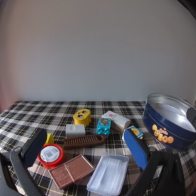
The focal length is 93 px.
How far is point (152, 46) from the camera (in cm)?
28.1
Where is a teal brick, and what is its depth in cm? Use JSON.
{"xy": [103, 127], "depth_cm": 21.5}
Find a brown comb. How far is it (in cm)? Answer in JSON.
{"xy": [83, 141], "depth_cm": 19.9}
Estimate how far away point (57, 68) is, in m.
0.38
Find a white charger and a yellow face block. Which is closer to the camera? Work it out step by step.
White charger: pixel (75, 130), depth ≈ 21.9 cm
Yellow face block: pixel (81, 116), depth ≈ 25.8 cm
Depths: 21.9 < 25.8
Closer to the camera: white charger
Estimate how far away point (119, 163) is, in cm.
13.6
